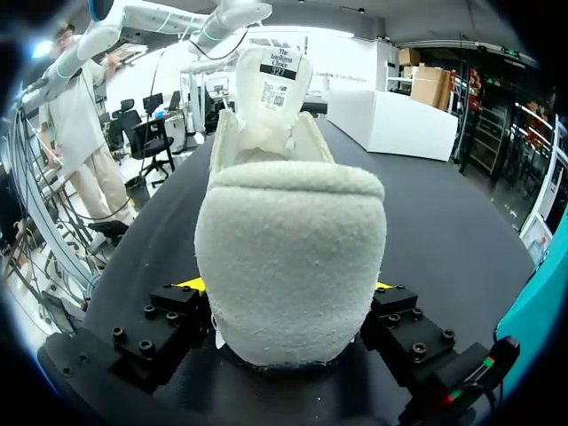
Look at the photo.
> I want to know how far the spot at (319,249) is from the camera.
The depth is 4.8 centimetres.
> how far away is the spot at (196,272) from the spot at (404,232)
approx 21.8 centimetres
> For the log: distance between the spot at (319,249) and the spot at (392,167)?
It's about 35.4 centimetres.
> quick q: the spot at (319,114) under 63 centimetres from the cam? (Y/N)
N
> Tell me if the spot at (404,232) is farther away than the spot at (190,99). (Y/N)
N
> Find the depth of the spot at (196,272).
Depth: 14.4 centimetres.
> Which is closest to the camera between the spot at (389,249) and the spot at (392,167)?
Going with the spot at (389,249).
